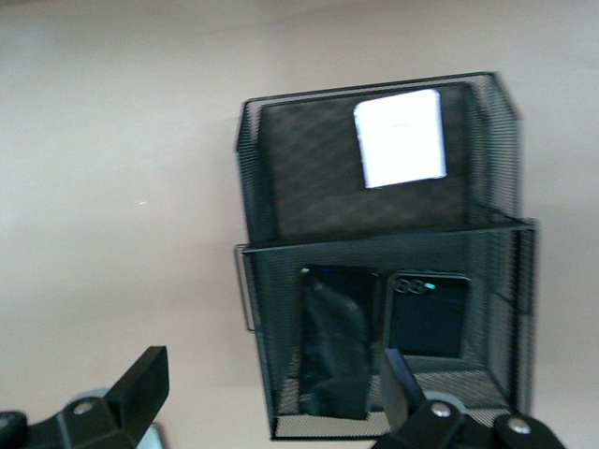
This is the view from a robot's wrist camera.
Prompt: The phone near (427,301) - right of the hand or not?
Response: Yes.

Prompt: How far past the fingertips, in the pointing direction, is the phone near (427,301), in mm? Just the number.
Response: 154

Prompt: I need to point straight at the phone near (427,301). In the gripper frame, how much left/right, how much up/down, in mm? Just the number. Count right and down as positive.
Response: (124, 26)

